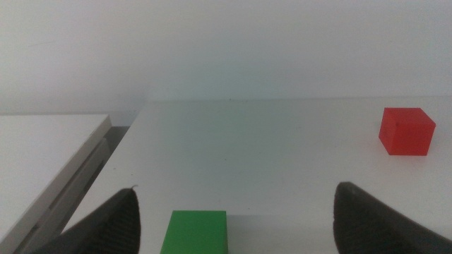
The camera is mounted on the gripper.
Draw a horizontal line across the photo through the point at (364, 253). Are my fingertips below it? No.
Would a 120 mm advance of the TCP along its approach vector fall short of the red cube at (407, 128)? Yes.
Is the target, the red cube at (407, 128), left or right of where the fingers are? Right.
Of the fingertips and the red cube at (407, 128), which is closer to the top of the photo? The red cube at (407, 128).
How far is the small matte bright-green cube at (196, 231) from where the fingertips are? 170 mm.
